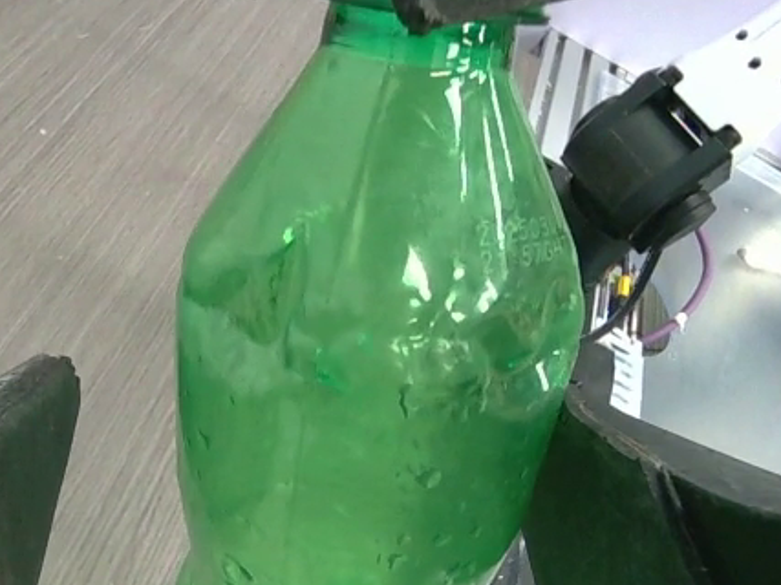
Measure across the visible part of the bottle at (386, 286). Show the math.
Physical span: about 5.5 cm
Opposite edges: (182, 283), (581, 290)
Apparent span = sqrt((581 - 182)^2 + (290 - 283)^2) = 399 px
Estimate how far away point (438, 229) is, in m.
0.09
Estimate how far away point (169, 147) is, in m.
0.46
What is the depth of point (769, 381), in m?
0.53
